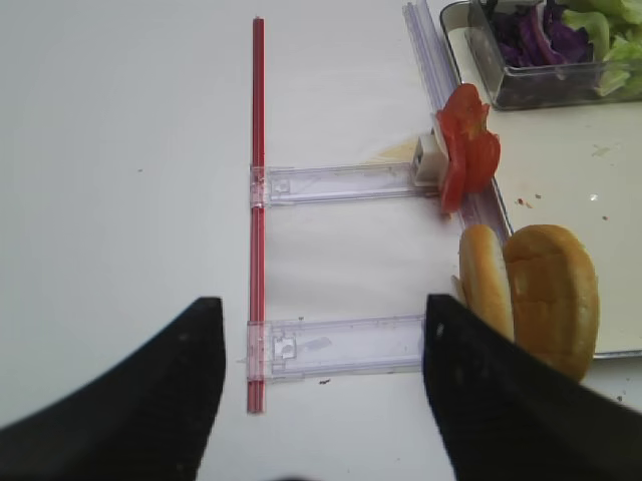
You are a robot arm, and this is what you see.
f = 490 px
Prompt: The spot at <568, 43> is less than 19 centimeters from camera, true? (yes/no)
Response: no

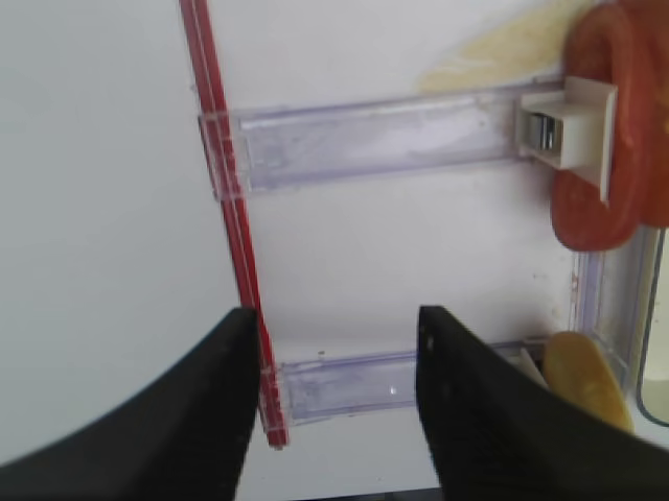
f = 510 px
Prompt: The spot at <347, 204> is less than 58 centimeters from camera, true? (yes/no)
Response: yes

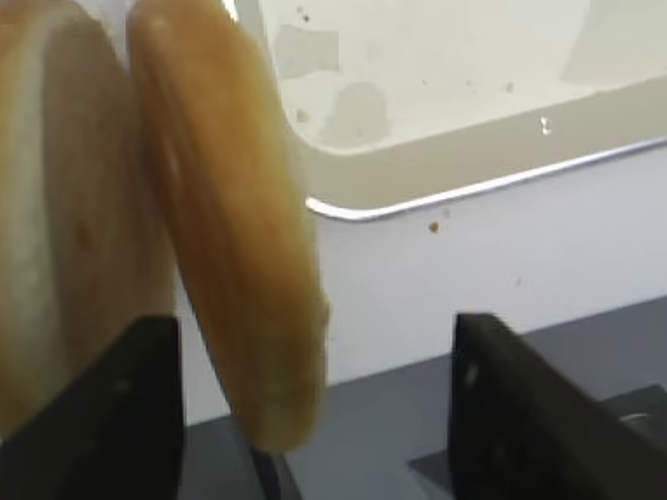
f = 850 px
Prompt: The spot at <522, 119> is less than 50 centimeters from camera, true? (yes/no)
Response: yes

